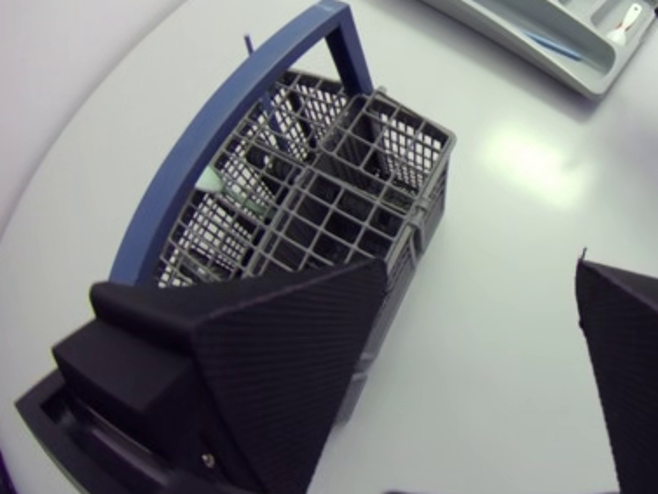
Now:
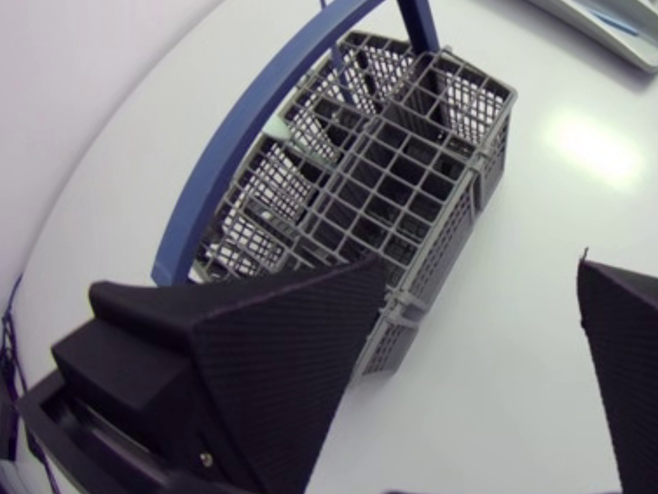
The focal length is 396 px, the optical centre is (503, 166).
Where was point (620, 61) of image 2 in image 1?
[562, 88]
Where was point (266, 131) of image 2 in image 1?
[197, 183]
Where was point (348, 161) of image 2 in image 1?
[280, 218]
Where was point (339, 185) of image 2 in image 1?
[273, 245]
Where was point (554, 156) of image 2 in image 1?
[496, 191]
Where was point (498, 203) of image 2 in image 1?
[438, 251]
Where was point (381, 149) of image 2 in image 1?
[314, 203]
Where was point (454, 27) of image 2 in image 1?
[390, 53]
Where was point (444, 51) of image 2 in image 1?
[378, 93]
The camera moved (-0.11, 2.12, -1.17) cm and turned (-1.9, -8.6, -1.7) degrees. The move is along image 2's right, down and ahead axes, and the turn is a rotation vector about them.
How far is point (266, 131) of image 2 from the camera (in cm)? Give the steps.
Same point in image 1: (197, 183)
Lens distortion: too large to triangulate
Estimated depth ≈ 23.1 cm
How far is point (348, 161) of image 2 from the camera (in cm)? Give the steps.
Same point in image 1: (280, 218)
Lens distortion: too large to triangulate
Estimated depth ≈ 23.2 cm
